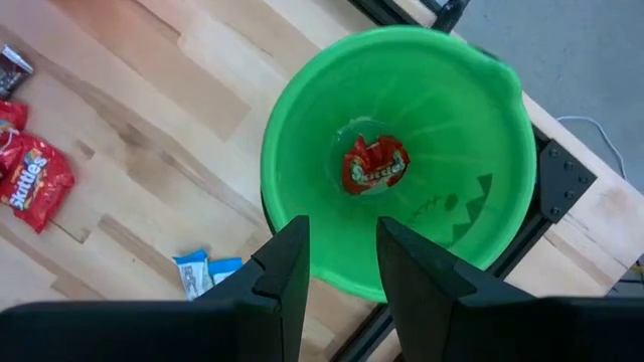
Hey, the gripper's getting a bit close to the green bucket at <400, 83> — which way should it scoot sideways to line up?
Right
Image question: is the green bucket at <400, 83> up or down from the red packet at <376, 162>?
Up
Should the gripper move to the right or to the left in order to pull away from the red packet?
Left
